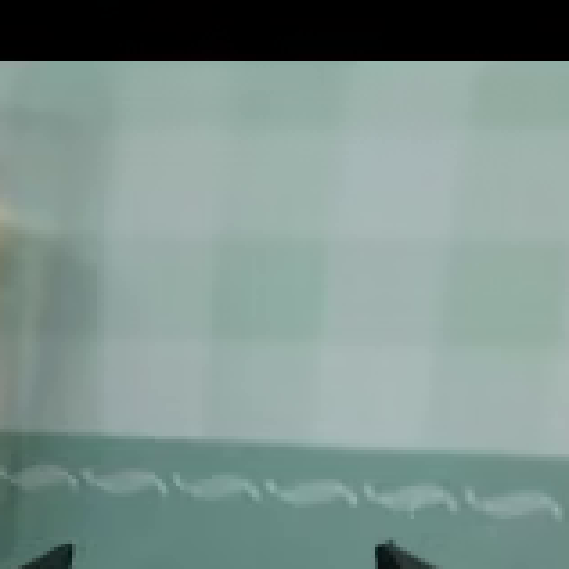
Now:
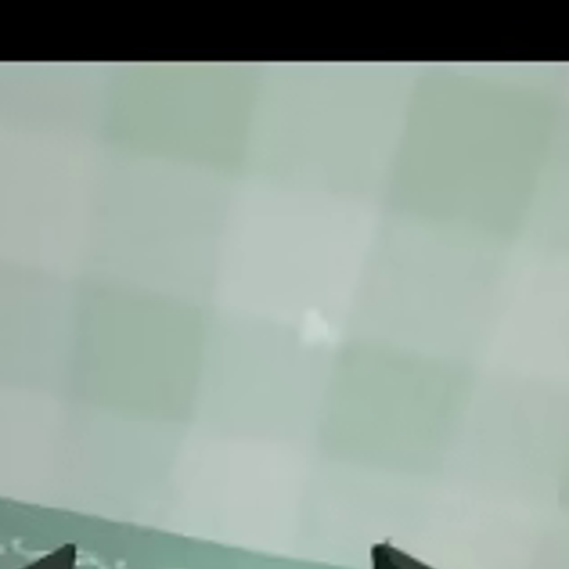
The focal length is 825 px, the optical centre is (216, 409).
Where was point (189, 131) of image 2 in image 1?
[319, 110]
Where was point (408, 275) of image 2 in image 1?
[530, 192]
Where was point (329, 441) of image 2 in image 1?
[485, 357]
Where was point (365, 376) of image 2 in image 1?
[508, 291]
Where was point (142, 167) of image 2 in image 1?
[286, 146]
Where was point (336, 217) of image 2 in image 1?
[455, 154]
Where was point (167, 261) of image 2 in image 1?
[316, 220]
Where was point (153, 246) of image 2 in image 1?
[303, 210]
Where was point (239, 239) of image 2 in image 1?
[374, 190]
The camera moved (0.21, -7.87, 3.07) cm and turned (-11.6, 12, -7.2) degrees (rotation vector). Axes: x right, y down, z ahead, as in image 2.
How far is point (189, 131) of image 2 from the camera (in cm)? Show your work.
Same point in image 1: (319, 110)
Lens distortion: small
Corrected for the turn = (319, 110) rotated by (11.6, -12, 7.2) degrees = (198, -87)
Disparity in y = -87 − 131 = -218 px
Pixels from centre = -87 − 409 = -496 px
Depth = (focal length × move down − pixels from centre × move ahead) / disparity = (825 × (-7.87) − (-496) × 3.07) / (-218) = (-6492.75 − (-1522.72)) / (-218) = -4970.03 / (-218) = 22.8 cm
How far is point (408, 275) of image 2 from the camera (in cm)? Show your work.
Same point in image 1: (530, 192)
Lens distortion: small
Corrected for the turn = (530, 192) rotated by (11.6, -12, 7.2) degrees = (394, 53)
Disparity in y = 53 − 275 = -222 px
Pixels from centre = 53 − 409 = -356 px
Depth = (focal length × move down − pixels from centre × move ahead) / disparity = (825 × (-7.87) − (-356) × 3.07) / (-222) = (-6492.75 − (-1092.92)) / (-222) = -5399.83 / (-222) = 24.3 cm
